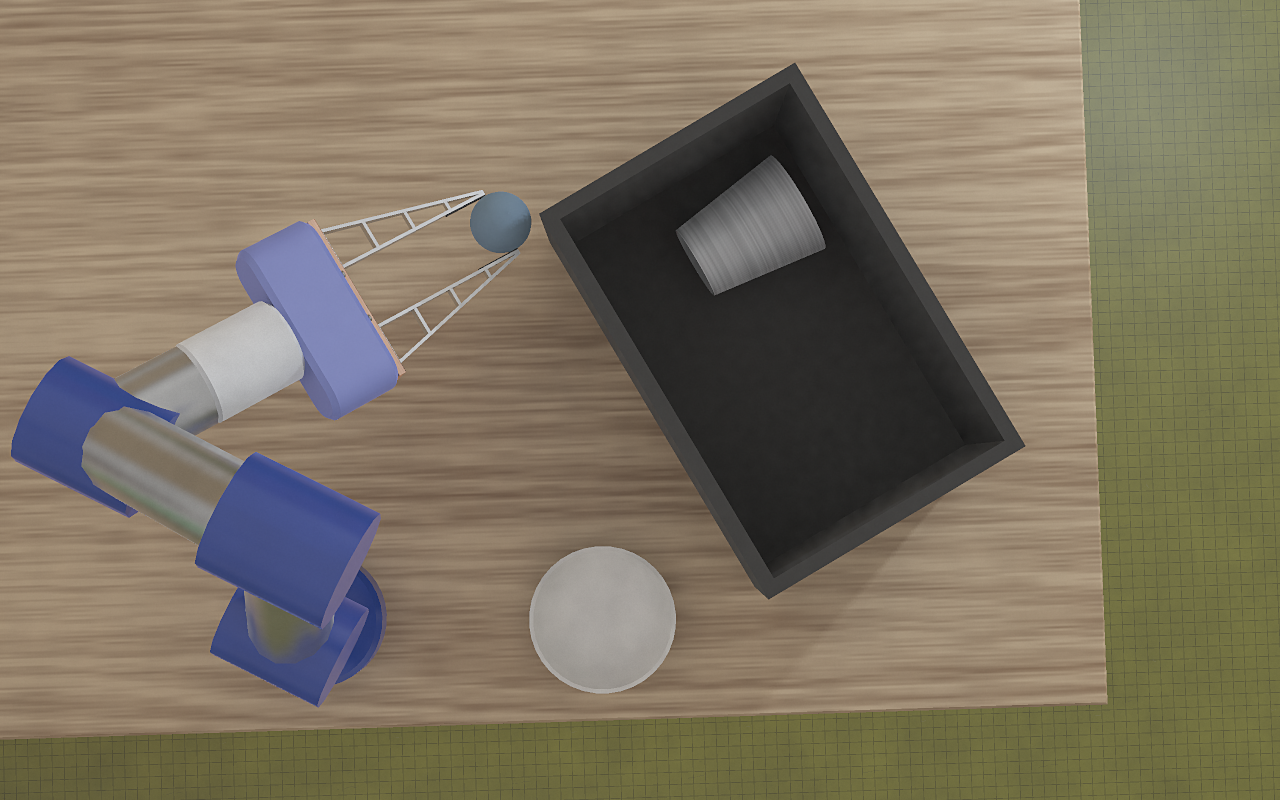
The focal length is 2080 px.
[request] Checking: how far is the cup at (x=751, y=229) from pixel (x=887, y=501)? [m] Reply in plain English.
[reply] Estimated: 0.22 m.
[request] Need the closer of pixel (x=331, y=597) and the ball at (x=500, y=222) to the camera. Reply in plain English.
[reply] Looks like pixel (x=331, y=597).
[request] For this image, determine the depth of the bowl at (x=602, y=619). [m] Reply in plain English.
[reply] 1.55 m.
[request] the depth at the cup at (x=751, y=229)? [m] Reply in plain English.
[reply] The depth is 1.49 m.
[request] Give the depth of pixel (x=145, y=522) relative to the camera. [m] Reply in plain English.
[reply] Somewhere near 1.56 m.
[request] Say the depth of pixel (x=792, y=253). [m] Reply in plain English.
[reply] Approximately 1.51 m.
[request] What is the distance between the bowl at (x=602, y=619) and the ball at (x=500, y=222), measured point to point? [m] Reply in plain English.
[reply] Looks like 0.32 m.
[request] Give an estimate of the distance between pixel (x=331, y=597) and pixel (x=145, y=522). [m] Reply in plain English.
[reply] My estimate is 0.43 m.
